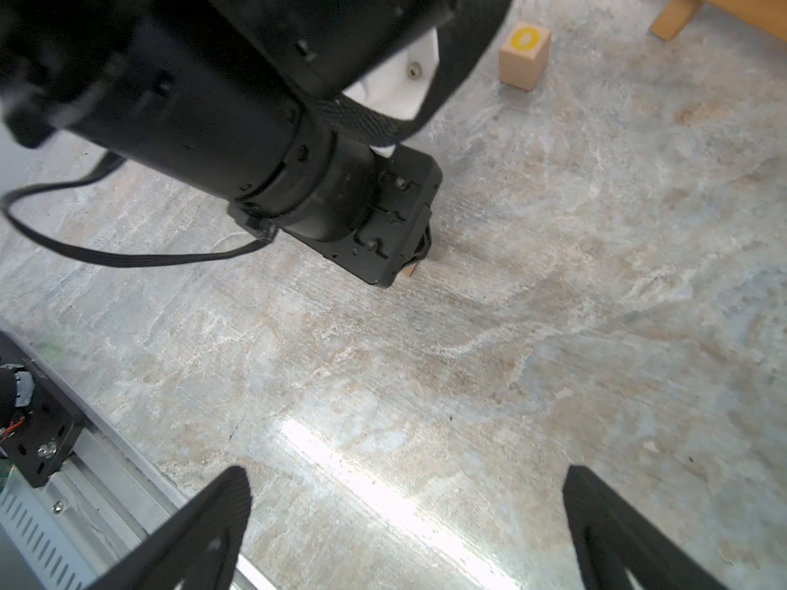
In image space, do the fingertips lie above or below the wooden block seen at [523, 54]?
In the picture, the fingertips are below the wooden block seen at [523, 54].
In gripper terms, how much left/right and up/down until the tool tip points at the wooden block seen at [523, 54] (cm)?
Shift 8.3 cm right and 12.9 cm up.
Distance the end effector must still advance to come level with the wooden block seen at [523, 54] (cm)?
24.4 cm forward.
